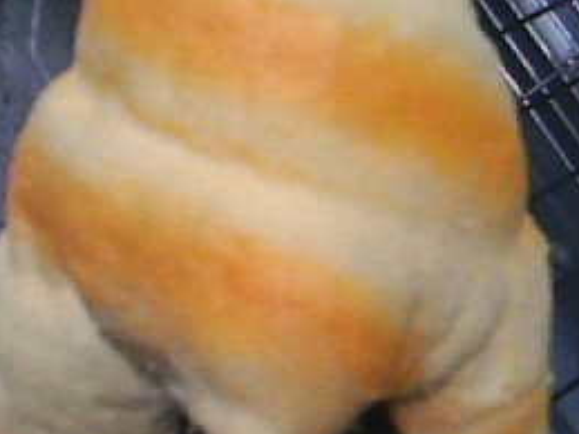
- What's the 3D distance point <472, 423> to point <334, 354>?
- 3.0 centimeters.
- What distance separates point <334, 354> from the camera?
- 10.4 centimeters.
- how far is point <1, 271> from point <325, 296> in real life
- 4.2 centimeters.
- How far away does point <325, 296> sit from the point where this was shot?
- 10.4 centimeters.
- depth of point <1, 271>
- 12.5 centimeters.
- Can you estimate how far point <150, 48> is from point <262, 39>?
- 1.2 centimeters.
- Depth reading at point <262, 39>?
- 10.8 centimeters.
